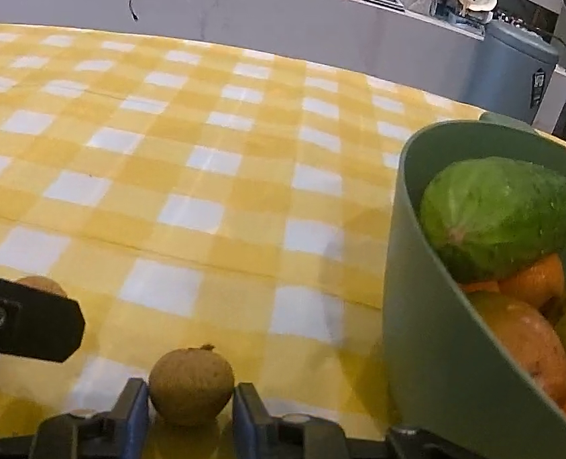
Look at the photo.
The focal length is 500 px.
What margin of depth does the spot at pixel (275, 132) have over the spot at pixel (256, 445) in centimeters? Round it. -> about 24 centimetres
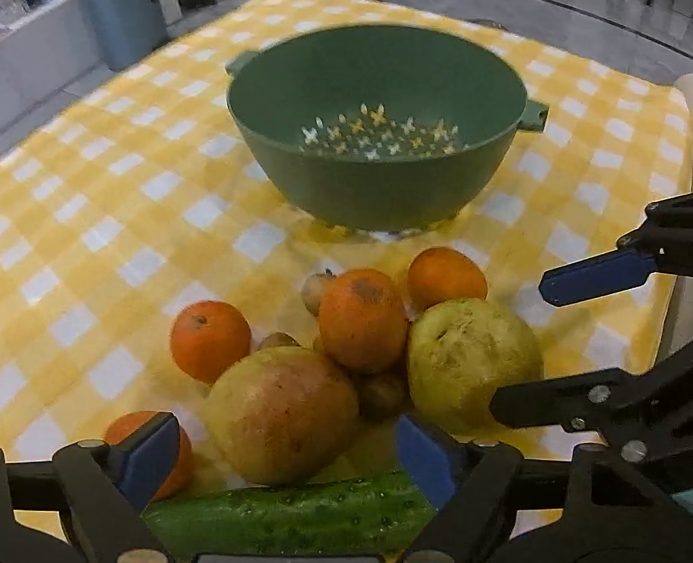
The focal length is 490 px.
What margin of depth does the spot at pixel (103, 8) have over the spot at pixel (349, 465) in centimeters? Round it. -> about 104 centimetres
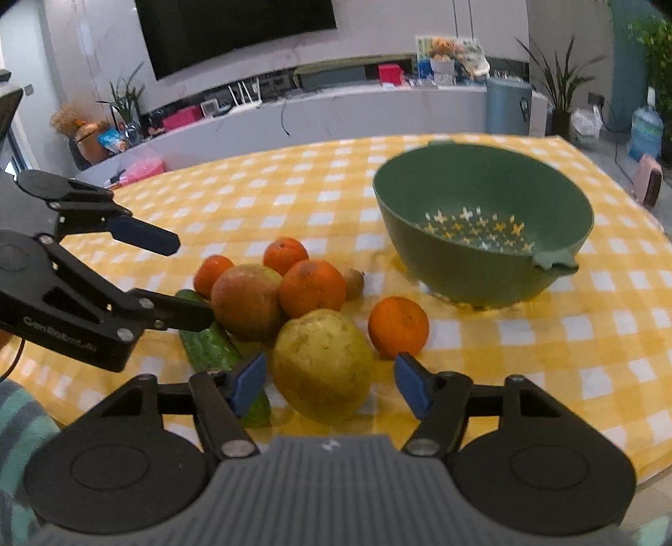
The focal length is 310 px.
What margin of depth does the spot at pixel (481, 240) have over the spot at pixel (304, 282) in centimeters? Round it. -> about 10 centimetres
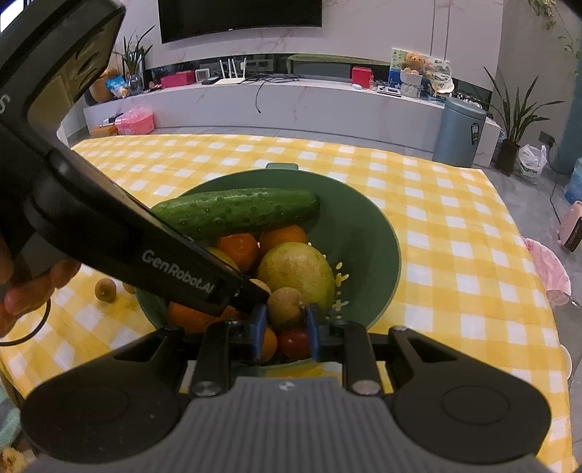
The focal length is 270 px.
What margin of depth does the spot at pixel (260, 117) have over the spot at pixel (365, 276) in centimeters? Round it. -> about 142 centimetres
